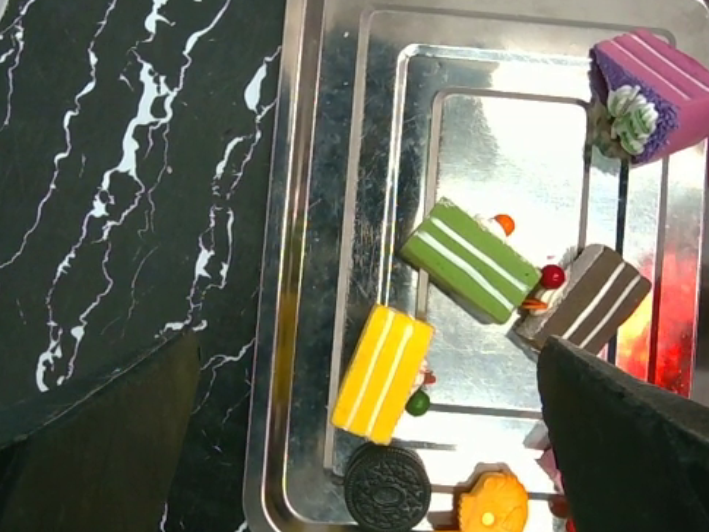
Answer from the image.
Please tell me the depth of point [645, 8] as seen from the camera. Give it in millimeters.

It's 312 mm away.

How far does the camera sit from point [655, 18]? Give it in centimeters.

Close to 31.2 cm.

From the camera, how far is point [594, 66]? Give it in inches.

That's 12.3 in.

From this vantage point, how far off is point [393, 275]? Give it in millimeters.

Estimated at 313 mm.

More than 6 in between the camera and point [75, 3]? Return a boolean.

True

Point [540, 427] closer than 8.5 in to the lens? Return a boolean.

False

